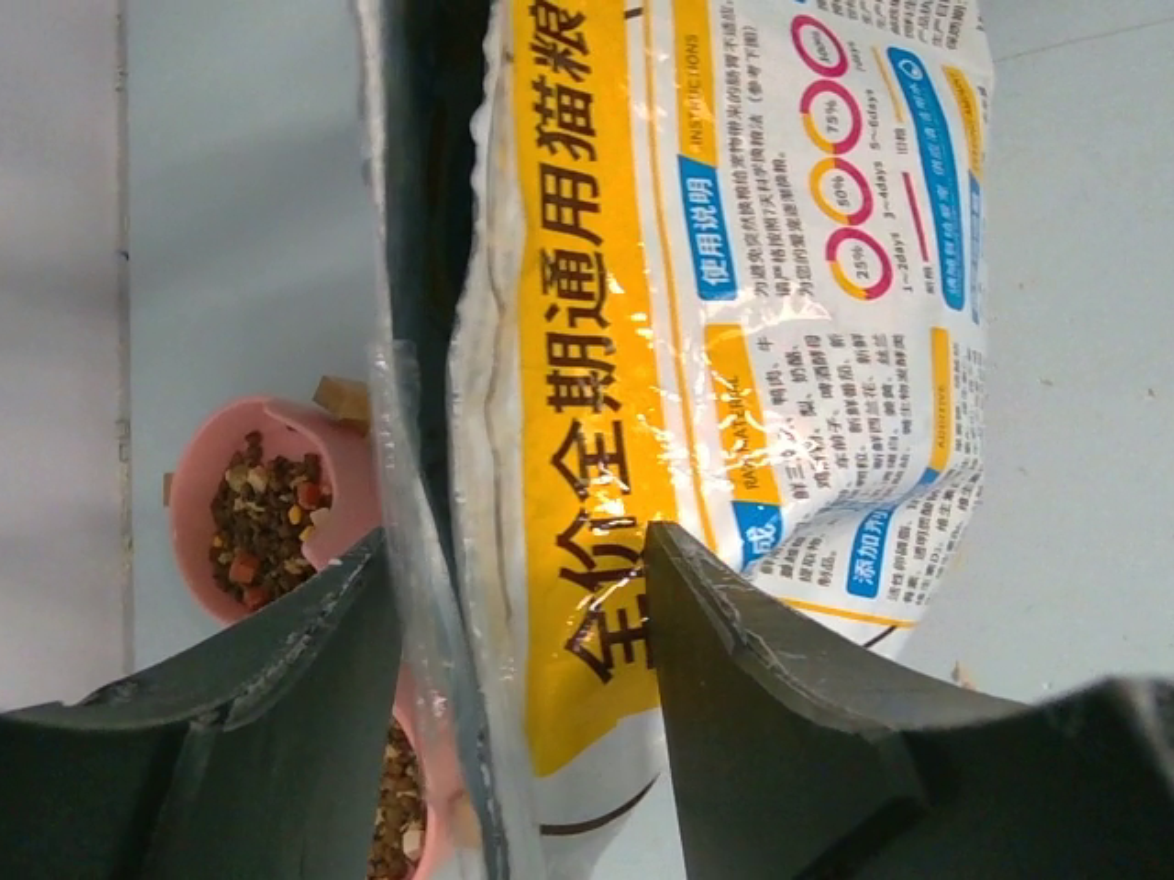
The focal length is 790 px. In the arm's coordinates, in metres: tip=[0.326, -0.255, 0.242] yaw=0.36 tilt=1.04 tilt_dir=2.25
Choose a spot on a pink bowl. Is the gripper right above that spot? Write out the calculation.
Pink bowl: pixel (206, 453)
Where the gripper would land: (525, 541)
Gap right in the image ≈ -0.308 m
Gap up in the image ≈ 0.040 m
Image right, in the arm's axes = (cos(yaw), sin(yaw)) = (cos(0.36), sin(0.36)) = (0.936, 0.352)
Image up, in the arm's axes = (-sin(yaw), cos(yaw)) = (-0.352, 0.936)
Move = gap right * image right + gap up * image up = -0.308 * (0.936, 0.352) + 0.040 * (-0.352, 0.936) = (-0.302, -0.071) m
Target = tip + move = (0.326, -0.255) + (-0.302, -0.071) = (0.024, -0.326) m
Distance to move = sqrt((-0.302)^2 + (-0.071)^2) = 0.310 m
Lined up (within 0.02 m)? 0.310 >= 0.02, so no
